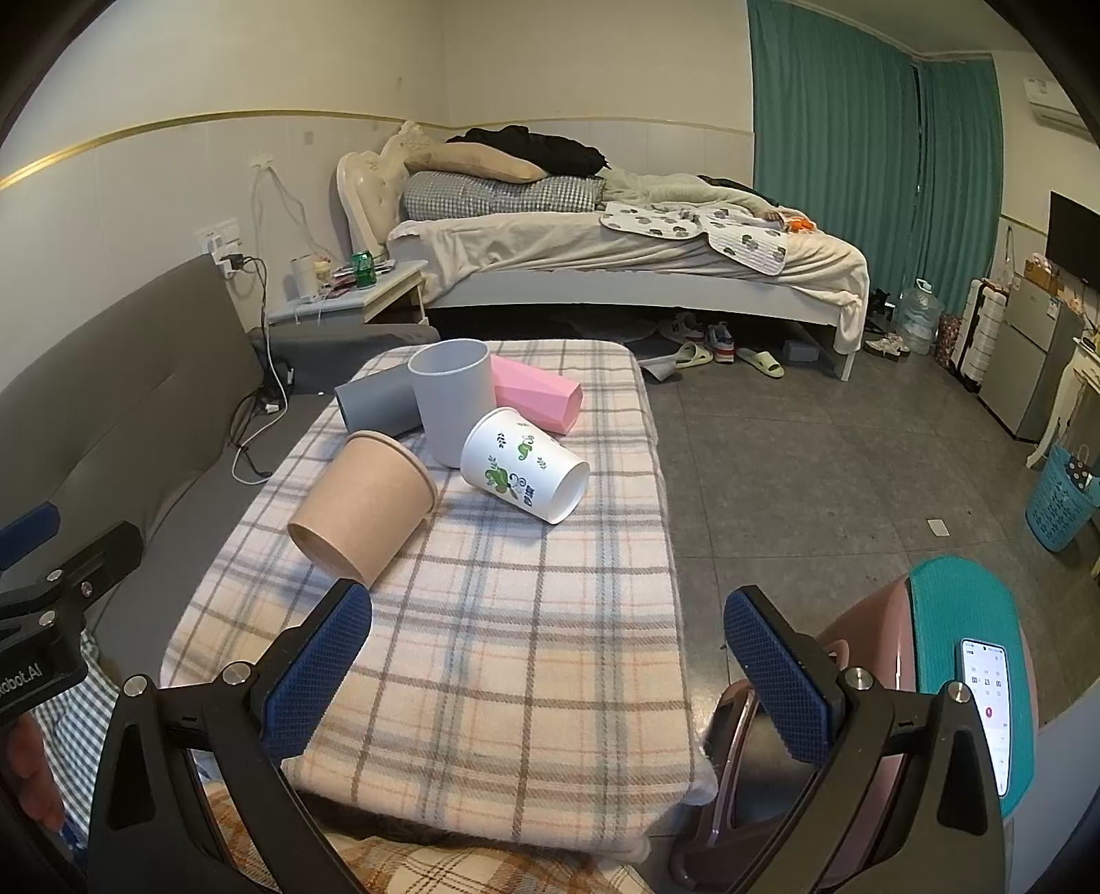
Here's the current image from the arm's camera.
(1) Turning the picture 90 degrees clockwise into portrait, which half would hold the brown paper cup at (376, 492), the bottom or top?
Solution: top
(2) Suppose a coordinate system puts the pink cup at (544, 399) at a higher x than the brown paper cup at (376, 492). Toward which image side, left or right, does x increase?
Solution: right
